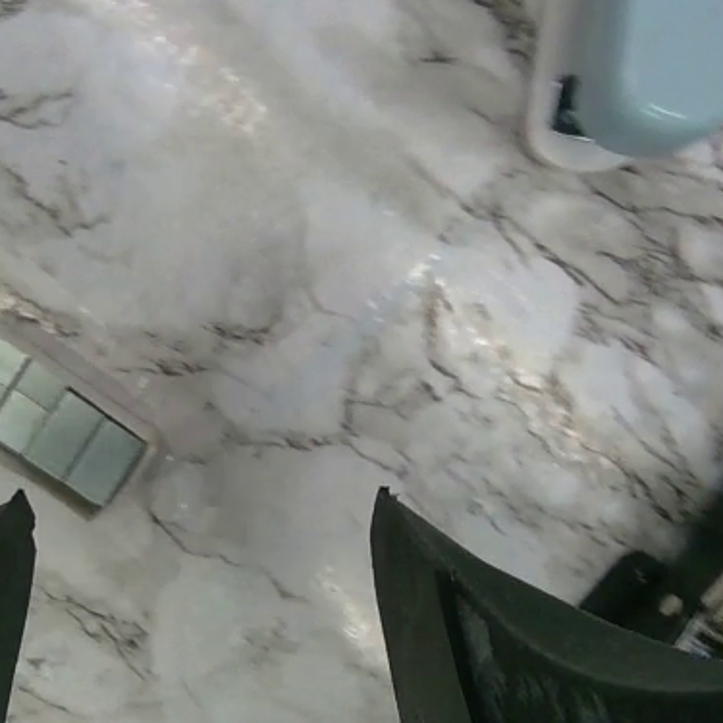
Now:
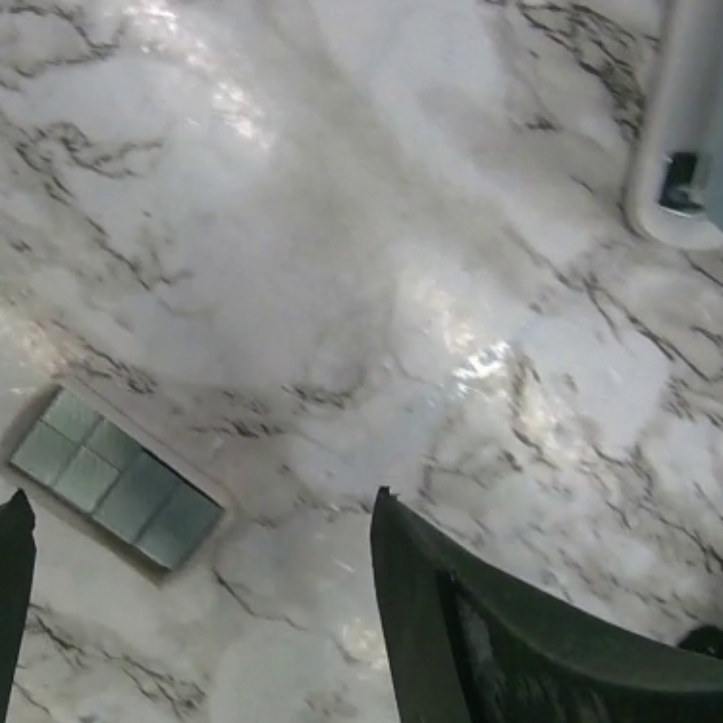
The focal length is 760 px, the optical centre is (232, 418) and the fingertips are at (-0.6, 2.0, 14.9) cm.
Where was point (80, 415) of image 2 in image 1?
[8, 359]
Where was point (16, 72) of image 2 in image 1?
out of view
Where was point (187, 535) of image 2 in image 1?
[115, 471]
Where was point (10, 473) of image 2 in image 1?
out of view
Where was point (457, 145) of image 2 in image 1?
[356, 82]
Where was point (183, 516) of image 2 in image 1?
[110, 453]
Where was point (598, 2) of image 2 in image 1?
out of view
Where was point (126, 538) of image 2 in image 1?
[57, 477]
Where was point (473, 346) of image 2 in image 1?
[384, 277]
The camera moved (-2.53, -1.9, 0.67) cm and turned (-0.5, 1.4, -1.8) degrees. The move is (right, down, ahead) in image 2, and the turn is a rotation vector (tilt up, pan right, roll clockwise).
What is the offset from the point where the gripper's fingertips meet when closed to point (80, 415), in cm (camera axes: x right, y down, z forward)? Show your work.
Same point in image 1: (8, 359)
Lens distortion: small
With the camera's turn undone = (8, 359) rotated by (0.5, -1.4, 1.8) degrees = (-10, 344)
Disparity in x = -10 − 80 = -90 px
Pixels from centre = -10 − 232 = -242 px
Depth = (focal length × move right − pixels from centre × move ahead) ÷ disparity = (760 × (-2.53) − (-242) × 0.67) ÷ (-90) = (-1922.8 − (-162.14)) ÷ (-90) = -1760.66 ÷ (-90) = 19.6 cm
Right of the camera = (x − centre x) × depth ÷ focal length = (80 − 232) × 19.6 ÷ 760 = -3.9 cm
Down from the camera = (y − centre y) × depth ÷ focal length = (415 − 418) × 19.6 ÷ 760 = -0.1 cm
Offset = (right, down, depth) − fingertips = (-3.9, -0.1, 19.6) − (-0.6, 2.0, 14.9) = (-3.3, -2.1, 4.7) cm
Between the fingers? no
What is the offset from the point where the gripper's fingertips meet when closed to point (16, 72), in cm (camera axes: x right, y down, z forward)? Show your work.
Same point in image 1: out of view, so can't triangulate
Estimated depth ≈ 17.9 cm
Right of the camera = (x − centre x) × depth ÷ focal length = (16 − 232) × 17.9 ÷ 760 = -5.1 cm
Down from the camera = (y − centre y) × depth ÷ focal length = (72 − 418) × 17.9 ÷ 760 = -8.1 cm
Offset = (right, down, depth) − fingertips = (-5.1, -8.1, 17.9) − (-0.6, 2.0, 14.9) = (-4.5, -10.1, 3.0) cm
Between the fingers? no
